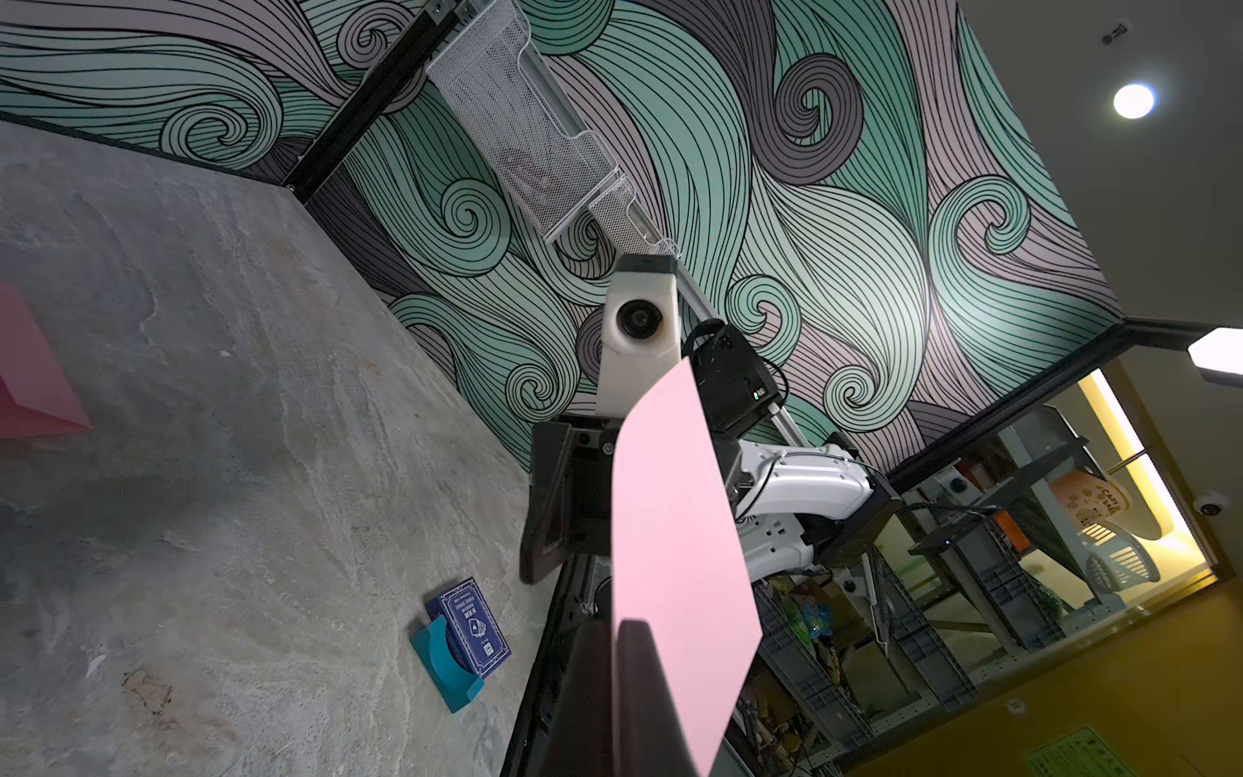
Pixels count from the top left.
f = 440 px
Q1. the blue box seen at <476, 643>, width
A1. 5.4 cm

